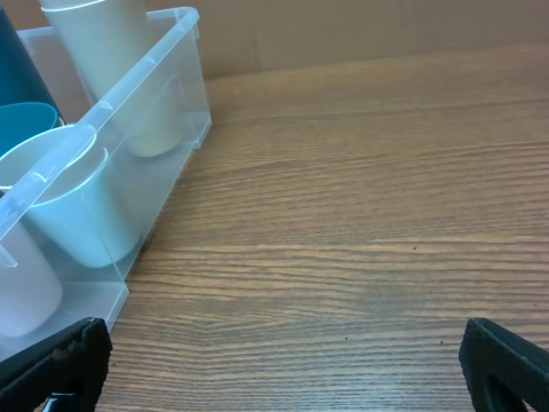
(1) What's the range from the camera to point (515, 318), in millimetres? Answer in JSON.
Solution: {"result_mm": 236}
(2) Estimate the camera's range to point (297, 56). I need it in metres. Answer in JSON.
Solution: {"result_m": 0.576}
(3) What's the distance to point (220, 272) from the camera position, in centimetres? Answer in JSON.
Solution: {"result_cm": 30.5}
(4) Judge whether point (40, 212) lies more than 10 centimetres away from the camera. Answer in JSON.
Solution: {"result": true}
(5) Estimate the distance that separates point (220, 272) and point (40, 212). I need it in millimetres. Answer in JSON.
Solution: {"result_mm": 135}
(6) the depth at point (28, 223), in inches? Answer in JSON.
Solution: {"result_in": 9.0}
